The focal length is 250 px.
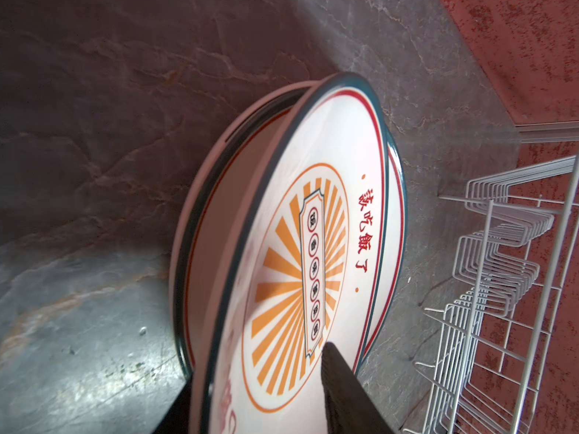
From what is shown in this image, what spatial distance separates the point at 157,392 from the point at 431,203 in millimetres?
341

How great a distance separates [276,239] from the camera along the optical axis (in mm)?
107

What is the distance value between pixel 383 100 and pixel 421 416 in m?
0.502

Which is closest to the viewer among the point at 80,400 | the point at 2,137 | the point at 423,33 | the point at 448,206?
the point at 2,137

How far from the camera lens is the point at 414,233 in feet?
1.035

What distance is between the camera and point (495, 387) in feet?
2.194

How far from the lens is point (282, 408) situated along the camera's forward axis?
130 mm

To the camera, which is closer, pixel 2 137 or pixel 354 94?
pixel 2 137

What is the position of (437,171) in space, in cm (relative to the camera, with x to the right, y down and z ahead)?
(18.5, -5.4, 32.9)

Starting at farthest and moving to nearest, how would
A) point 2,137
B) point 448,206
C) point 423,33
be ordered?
point 448,206 → point 423,33 → point 2,137

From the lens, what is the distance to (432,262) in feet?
1.215

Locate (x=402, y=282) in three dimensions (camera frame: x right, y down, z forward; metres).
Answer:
(0.136, 0.074, 0.316)

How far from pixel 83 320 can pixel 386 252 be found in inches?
8.26

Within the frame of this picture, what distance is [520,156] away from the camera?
665 mm

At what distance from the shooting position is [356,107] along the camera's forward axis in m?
0.136

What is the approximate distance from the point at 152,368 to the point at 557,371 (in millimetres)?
851

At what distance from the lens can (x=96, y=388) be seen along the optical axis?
11.1 centimetres

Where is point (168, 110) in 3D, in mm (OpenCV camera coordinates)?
(-57, -47, 113)

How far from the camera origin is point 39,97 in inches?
3.31

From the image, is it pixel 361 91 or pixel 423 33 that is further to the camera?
pixel 423 33

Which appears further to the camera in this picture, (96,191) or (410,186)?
(410,186)

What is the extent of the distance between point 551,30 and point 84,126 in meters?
0.494

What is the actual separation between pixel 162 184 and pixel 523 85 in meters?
0.610
